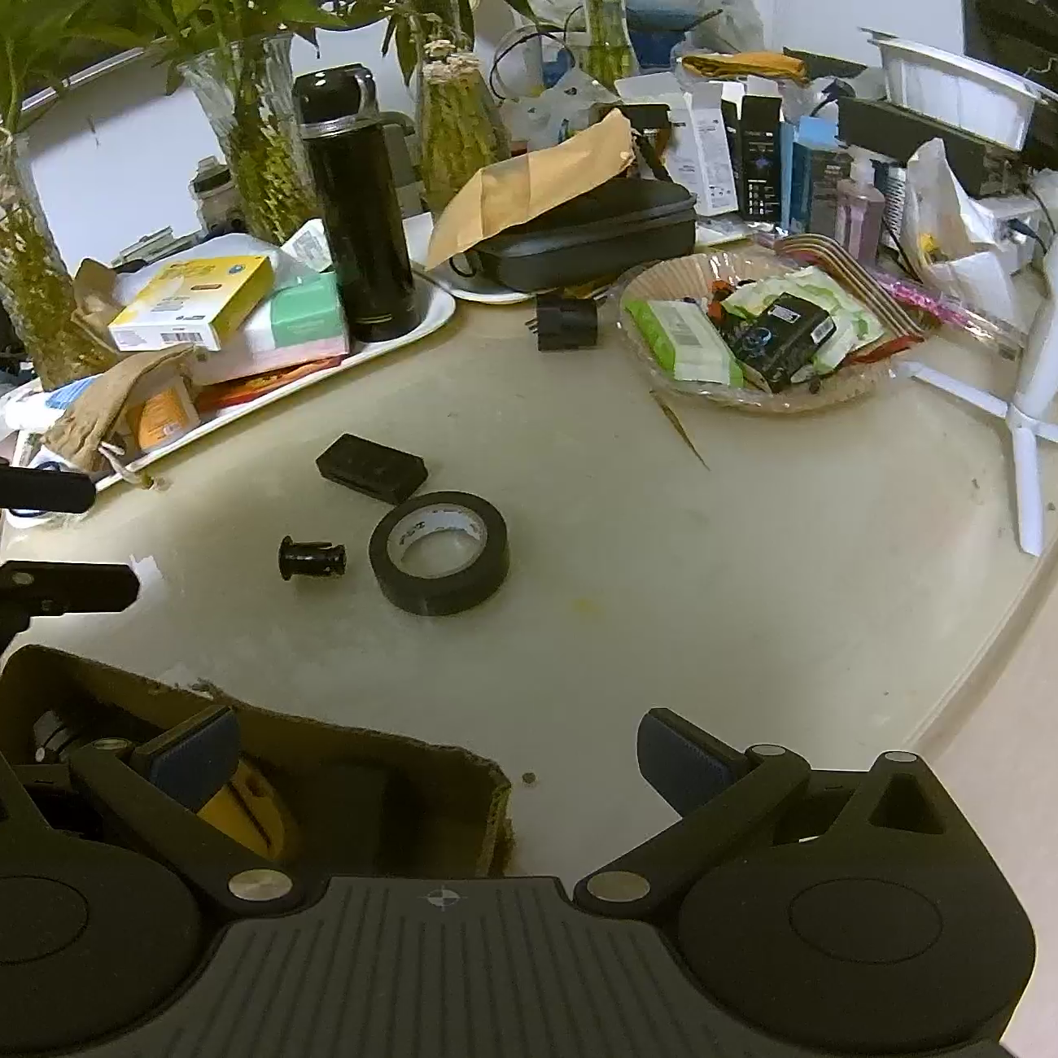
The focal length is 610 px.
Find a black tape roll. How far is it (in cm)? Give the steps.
Location: (438, 512)
Opposite edges: (371, 562), (507, 545)
Apparent size = sqrt((507 - 371)^2 + (562 - 545)^2) = 137 px
Actual size: about 7.0 cm
Depth = focal length * actual size / apparent size = 610 * 7.0 / 137 = 31.2 cm
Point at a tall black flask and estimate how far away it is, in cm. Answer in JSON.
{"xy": [334, 101], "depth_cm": 34.1}
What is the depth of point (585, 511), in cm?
33.8
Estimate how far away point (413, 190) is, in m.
0.77
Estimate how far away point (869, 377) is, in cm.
34.3
